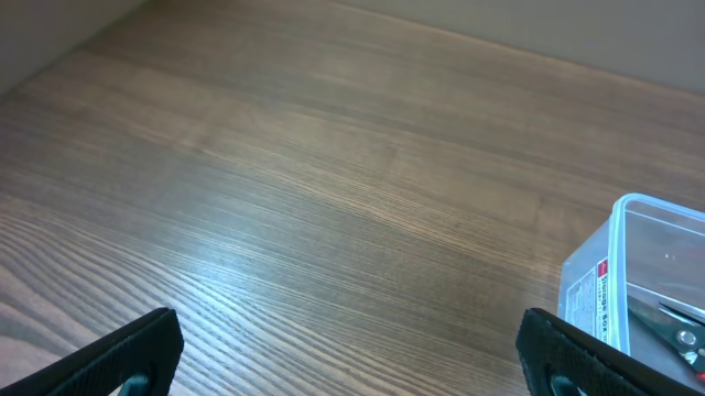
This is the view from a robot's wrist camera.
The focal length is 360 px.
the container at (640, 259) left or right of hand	right
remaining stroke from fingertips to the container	0.186 m
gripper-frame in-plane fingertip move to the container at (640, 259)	right 0.253 m / down 0.112 m
